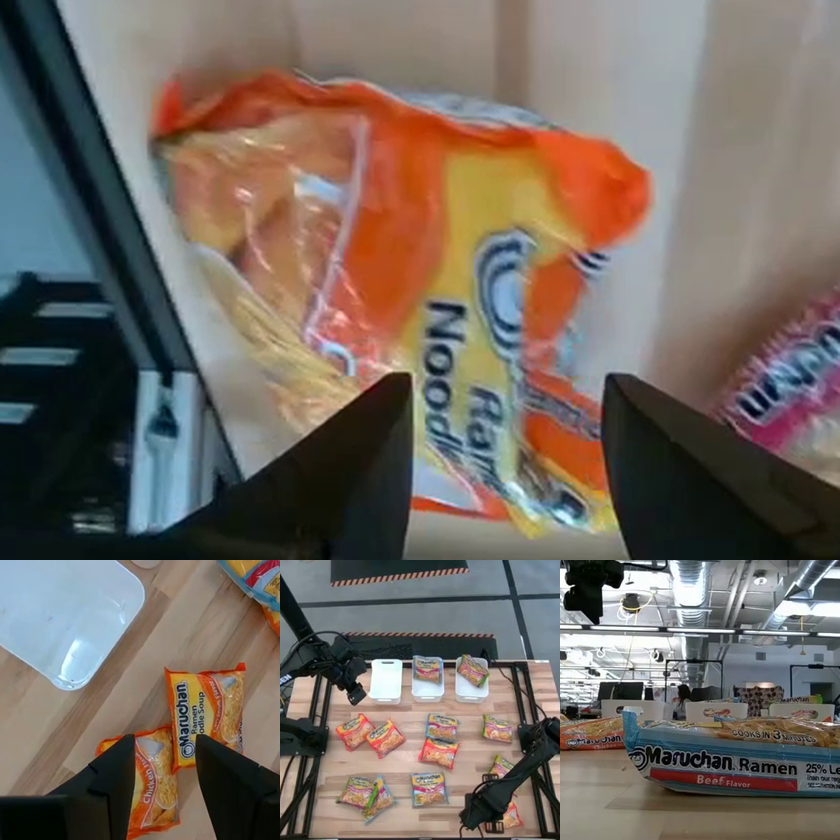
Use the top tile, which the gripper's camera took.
* **fingertips to the orange packet located at (401, 287) along approach axis:** 33mm
* **lateral move to align with the orange packet located at (401, 287):** left: 21mm
* **wrist image vertical delta from the gripper's centerline to the orange packet located at (401, 287):** up: 8mm
